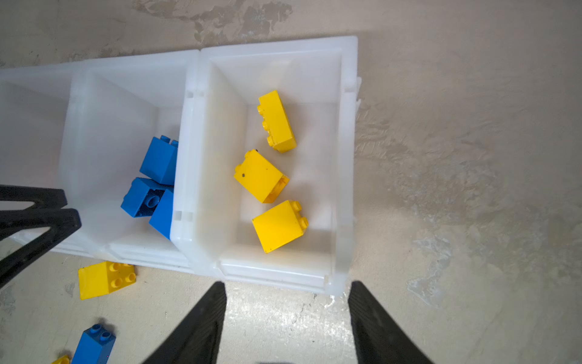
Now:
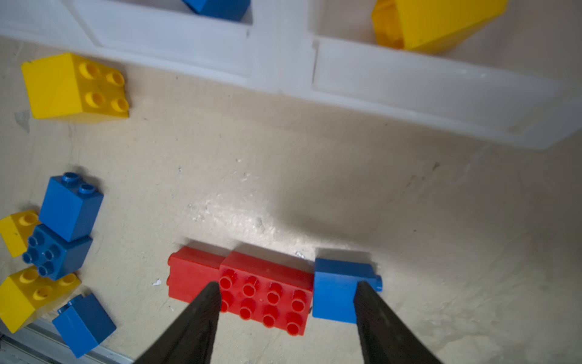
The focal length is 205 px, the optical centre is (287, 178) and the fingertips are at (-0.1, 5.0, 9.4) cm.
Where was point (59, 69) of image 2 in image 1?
[98, 270]
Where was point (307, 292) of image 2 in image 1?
out of view
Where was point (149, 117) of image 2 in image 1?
[148, 280]
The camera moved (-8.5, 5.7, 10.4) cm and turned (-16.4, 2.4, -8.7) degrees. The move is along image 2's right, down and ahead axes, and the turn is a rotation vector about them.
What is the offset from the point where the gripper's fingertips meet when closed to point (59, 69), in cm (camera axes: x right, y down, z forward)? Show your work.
Same point in image 1: (98, 270)
Lens distortion: small, but non-square pixels can throw off triangulation
Depth by eye ≈ 12.3 cm
Right of the camera ≈ -13.8 cm
Down from the camera ≈ -6.2 cm
Offset = (right, down, depth) − fingertips = (-13.8, -6.2, 12.3) − (-0.1, 5.0, 9.4) = (-13.7, -11.2, 2.9) cm
Between the fingers? no
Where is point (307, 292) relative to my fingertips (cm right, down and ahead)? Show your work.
Same point in image 1: out of view, so can't triangulate
Depth by eye ≈ 13.2 cm
Right of the camera ≈ 1.3 cm
Down from the camera ≈ 6.9 cm
Offset = (right, down, depth) − fingertips = (1.3, 6.9, 13.2) − (-0.1, 5.0, 9.4) = (1.4, 1.9, 3.8) cm
Between the fingers? no
